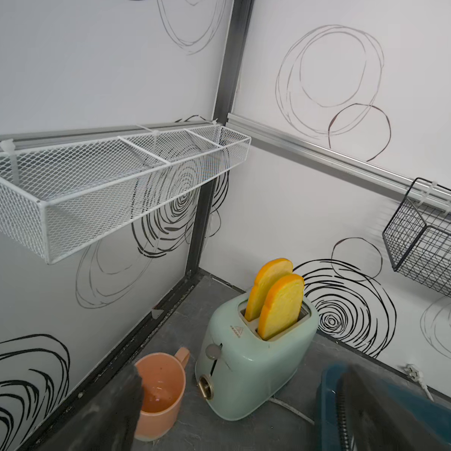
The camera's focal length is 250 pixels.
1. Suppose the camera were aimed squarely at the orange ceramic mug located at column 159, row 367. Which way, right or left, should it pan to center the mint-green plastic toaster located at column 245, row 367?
right
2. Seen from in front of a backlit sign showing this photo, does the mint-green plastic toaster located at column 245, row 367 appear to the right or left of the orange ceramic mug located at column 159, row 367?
right
